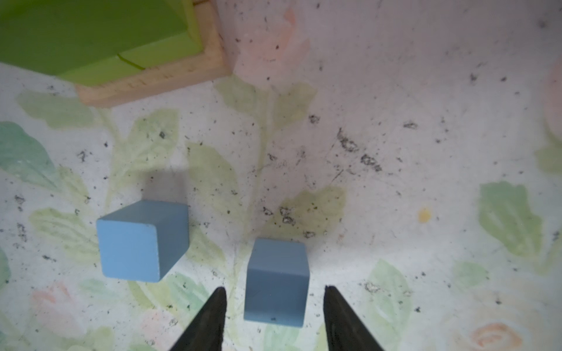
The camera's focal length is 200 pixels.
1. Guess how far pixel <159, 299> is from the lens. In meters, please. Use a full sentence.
Pixel <159, 299> appears at a camera distance of 0.135 m.
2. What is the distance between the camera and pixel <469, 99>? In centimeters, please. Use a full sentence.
Pixel <469, 99> sits 10.0 cm from the camera.
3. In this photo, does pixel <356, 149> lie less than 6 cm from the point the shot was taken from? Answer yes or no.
No.
